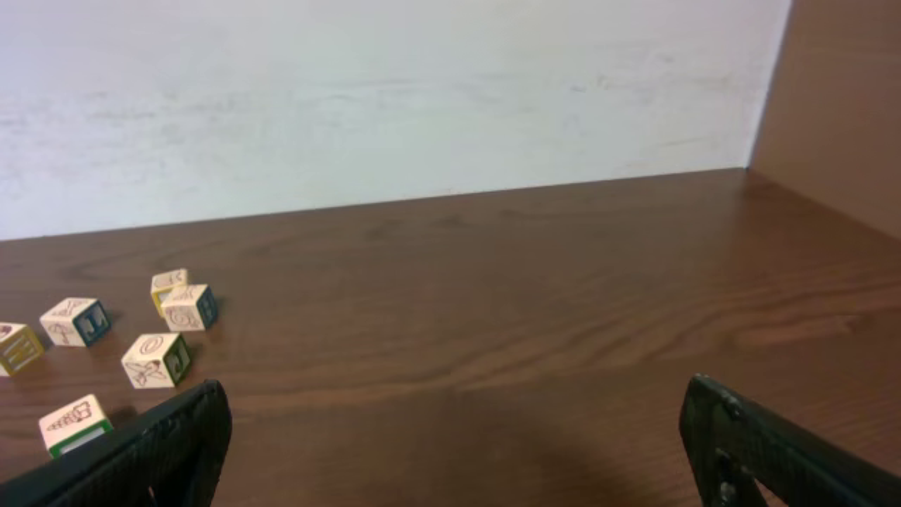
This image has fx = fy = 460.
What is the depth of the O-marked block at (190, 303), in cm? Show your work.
True size: about 3.8 cm
Opposite edges: (190, 286), (190, 330)
Apparent size = 330 - 286 = 44 px
Distance from the camera = focal length * true size / apparent size = 460 * 3.8 / 44 = 39.7 cm
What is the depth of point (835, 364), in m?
0.334
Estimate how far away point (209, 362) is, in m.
0.361
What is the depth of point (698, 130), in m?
0.638
